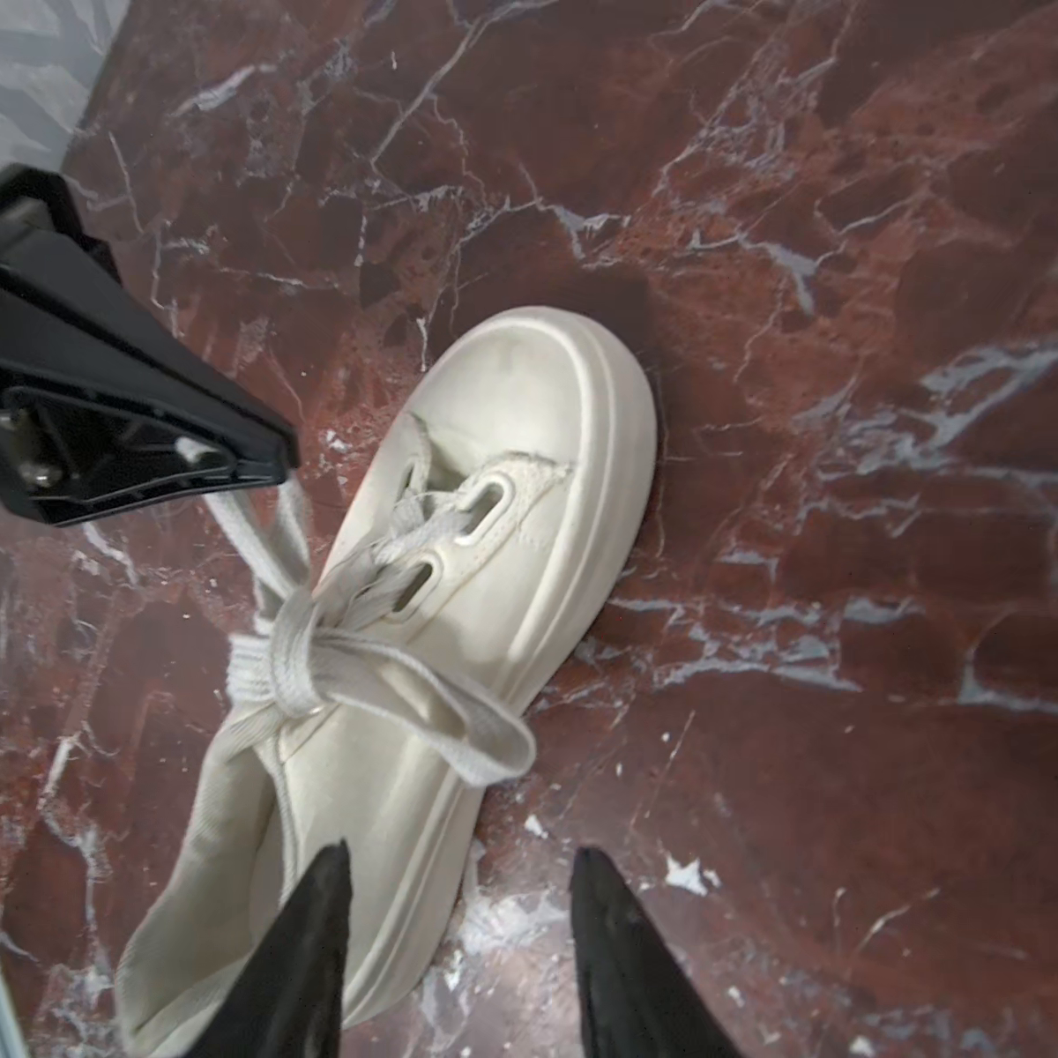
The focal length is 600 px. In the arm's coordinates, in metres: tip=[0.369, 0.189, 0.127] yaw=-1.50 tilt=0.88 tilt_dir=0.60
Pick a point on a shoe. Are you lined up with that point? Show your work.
Shoe: at (389, 670)
Going straight down, the gripper lands at: (638, 786)
Offset right in the picture ≈ -0.051 m
Offset up in the picture ≈ 0.034 m
Picture right, in the arm's axes = (cos(yaw), sin(yaw)) = (cos(-1.50), sin(-1.50)) = (0.071, -0.997)
Picture up, in the arm's axes = (-sin(yaw), cos(yaw)) = (0.997, 0.071)
Move = offset right × picture right + offset up × picture up = -0.051 × (0.071, -0.997) + 0.034 × (0.997, 0.071) = (0.030, 0.053) m
New position = tip + move = (0.369, 0.189) + (0.030, 0.053) = (0.399, 0.242) m
Length of the move = √(0.030² + 0.053²) = 0.061 m
Lined up (within 0.02 m)? 0.061 ≥ 0.02, so no
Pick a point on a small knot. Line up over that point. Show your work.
Small knot: at (294, 692)
Going straight down, the gripper lands at: (638, 786)
Offset right in the picture ≈ -0.065 m
Offset up in the picture ≈ 0.028 m
Picture right, in the arm's axes = (cos(yaw), sin(yaw)) = (cos(-1.50), sin(-1.50)) = (0.071, -0.997)
Picture up, in the arm's axes = (-sin(yaw), cos(yaw)) = (0.997, 0.071)
Move = offset right × picture right + offset up × picture up = -0.065 × (0.071, -0.997) + 0.028 × (0.997, 0.071) = (0.023, 0.067) m
New position = tip + move = (0.369, 0.189) + (0.023, 0.067) = (0.392, 0.256) m
Length of the move = √(0.023² + 0.067²) = 0.071 m
Lined up to begin with (within 0.02 m)? 0.071 ≥ 0.02, so no
